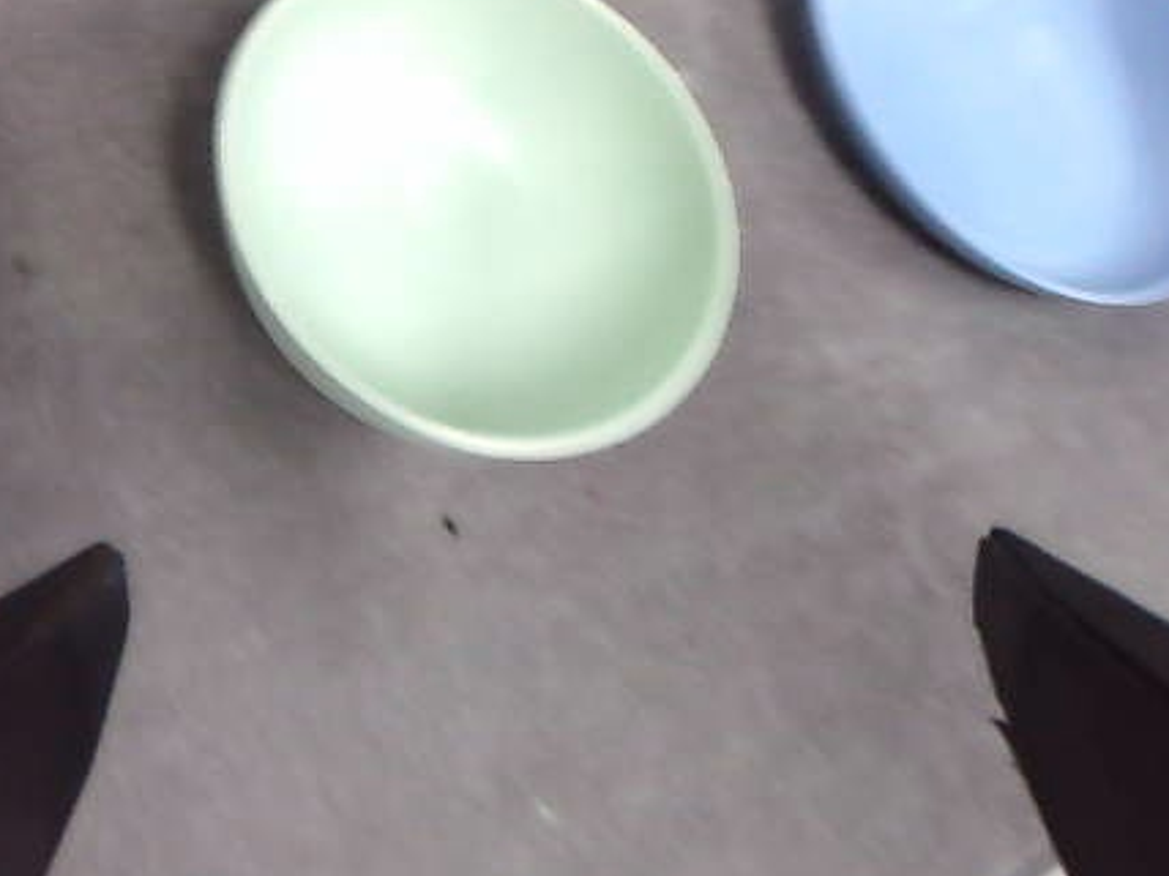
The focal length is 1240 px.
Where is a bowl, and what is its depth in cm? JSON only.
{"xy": [479, 195], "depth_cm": 35.5}
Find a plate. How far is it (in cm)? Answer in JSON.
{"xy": [1020, 58], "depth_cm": 49.9}
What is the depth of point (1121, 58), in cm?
51.9
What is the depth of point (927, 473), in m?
0.41
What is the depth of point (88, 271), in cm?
31.1
